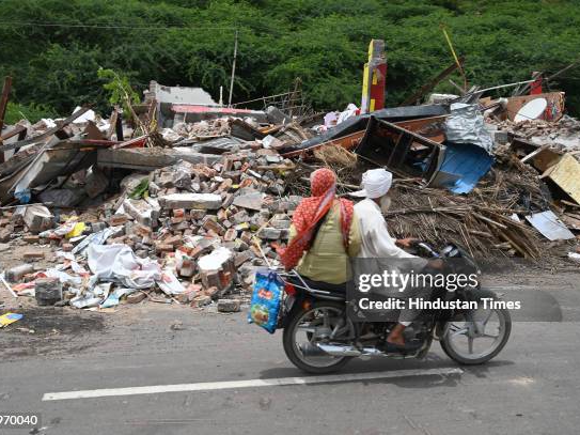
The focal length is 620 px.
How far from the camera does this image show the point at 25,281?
7.90m

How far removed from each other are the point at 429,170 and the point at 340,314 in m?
5.81

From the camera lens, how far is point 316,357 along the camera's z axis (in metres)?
5.15

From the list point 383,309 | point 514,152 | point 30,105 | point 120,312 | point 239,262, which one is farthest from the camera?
point 30,105

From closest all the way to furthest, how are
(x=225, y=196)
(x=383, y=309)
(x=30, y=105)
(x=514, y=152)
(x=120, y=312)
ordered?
(x=383, y=309), (x=120, y=312), (x=225, y=196), (x=514, y=152), (x=30, y=105)

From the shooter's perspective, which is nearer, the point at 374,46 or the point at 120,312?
the point at 120,312

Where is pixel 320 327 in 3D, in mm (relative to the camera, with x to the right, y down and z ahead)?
(253, 900, 5103)

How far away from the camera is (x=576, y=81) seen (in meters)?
31.5

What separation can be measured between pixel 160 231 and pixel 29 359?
372 cm

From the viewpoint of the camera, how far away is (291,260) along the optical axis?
16.6 feet

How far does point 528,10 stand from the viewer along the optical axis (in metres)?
38.4

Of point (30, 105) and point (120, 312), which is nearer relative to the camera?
point (120, 312)

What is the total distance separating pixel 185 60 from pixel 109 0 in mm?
5225

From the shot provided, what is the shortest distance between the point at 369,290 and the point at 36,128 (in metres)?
12.1

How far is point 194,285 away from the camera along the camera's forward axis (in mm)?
7835

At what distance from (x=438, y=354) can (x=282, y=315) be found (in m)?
1.57

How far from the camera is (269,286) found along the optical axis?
194 inches

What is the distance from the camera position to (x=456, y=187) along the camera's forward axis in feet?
34.1

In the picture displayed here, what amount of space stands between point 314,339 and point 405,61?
1025 inches

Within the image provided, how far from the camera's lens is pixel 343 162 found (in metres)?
10.5

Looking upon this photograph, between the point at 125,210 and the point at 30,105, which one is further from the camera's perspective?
the point at 30,105

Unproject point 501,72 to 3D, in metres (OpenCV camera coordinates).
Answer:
(9.91, -6.81, 29.29)

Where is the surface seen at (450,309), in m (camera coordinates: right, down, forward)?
(1.30, 0.75, 5.08)
